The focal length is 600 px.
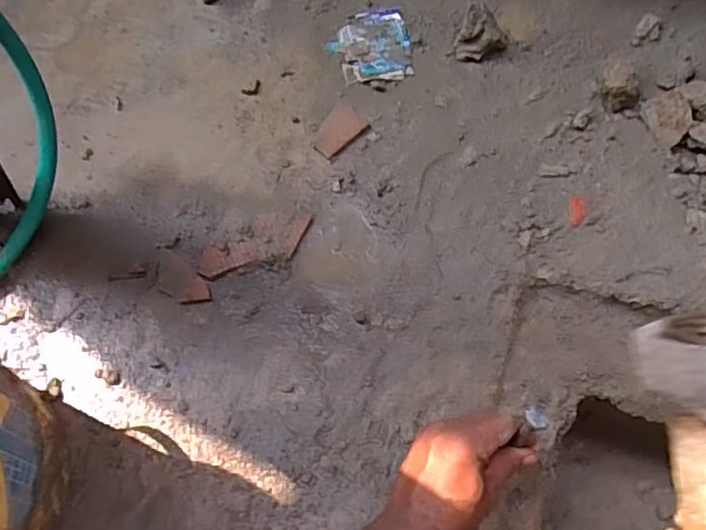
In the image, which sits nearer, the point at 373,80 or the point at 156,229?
the point at 156,229

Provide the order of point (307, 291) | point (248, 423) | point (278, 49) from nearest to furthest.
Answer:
point (248, 423) < point (307, 291) < point (278, 49)

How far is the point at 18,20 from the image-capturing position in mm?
851

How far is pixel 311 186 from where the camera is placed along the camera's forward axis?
0.704 metres

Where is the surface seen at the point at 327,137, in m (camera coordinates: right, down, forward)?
(-0.030, -0.154, 0.733)

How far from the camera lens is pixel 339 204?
2.259 ft

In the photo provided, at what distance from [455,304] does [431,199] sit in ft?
0.423

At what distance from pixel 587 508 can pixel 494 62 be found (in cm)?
57.6

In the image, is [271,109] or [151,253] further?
[271,109]

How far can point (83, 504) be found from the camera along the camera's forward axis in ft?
1.824

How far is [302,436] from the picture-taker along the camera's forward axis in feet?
1.892

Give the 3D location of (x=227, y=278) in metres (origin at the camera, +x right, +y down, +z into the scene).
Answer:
(-0.134, 0.014, 0.651)

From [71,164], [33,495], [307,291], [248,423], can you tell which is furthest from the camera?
[71,164]

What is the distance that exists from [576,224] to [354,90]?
31.7 centimetres

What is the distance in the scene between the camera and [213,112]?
0.764 m

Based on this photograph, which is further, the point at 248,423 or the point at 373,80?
the point at 373,80

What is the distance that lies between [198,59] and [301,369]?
455 millimetres

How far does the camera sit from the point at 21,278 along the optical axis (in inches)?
26.31

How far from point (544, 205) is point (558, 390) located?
0.203 meters

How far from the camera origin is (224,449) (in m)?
0.576

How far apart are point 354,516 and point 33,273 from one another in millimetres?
432

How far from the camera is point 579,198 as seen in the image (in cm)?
67.2

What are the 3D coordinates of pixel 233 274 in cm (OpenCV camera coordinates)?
(-12.8, 1.0, 65.3)
